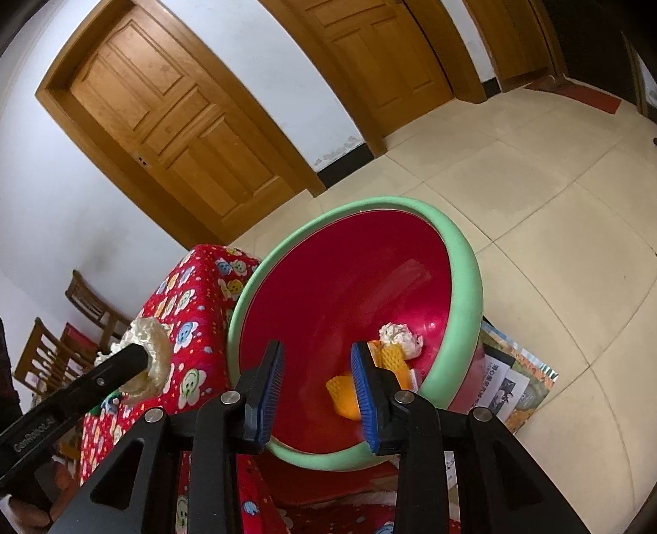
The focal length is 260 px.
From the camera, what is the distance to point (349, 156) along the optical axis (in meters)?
1.456

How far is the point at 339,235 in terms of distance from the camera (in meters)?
0.288

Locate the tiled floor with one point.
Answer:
(558, 211)

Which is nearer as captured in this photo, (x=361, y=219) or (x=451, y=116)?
(x=361, y=219)

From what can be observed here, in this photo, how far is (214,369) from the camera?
19.2 centimetres

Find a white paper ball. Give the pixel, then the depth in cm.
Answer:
(399,338), 36.7 cm

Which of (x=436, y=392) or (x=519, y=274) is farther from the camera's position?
(x=519, y=274)

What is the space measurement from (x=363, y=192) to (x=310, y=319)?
110.5cm

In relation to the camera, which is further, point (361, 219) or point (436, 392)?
point (361, 219)

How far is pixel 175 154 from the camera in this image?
1.380 meters

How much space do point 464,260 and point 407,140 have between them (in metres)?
1.571

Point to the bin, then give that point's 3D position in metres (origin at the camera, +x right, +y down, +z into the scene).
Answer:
(465,279), at (0.075, 0.006, 0.129)

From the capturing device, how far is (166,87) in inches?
42.45

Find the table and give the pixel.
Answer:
(190, 295)

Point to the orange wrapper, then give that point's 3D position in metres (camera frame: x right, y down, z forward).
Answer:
(347, 393), at (0.025, 0.164, 0.312)

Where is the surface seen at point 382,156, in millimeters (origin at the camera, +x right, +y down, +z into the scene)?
(327, -672, 1462)

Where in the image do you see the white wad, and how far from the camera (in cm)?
(154,359), 12.5 cm

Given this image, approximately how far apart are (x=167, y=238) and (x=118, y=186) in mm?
510

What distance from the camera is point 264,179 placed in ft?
5.352

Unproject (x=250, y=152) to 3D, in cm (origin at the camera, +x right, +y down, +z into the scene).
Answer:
(-48.4, -73.2, 149.5)

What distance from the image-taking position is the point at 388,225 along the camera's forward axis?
249 millimetres

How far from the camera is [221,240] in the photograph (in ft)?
6.049

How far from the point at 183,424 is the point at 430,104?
206.2cm
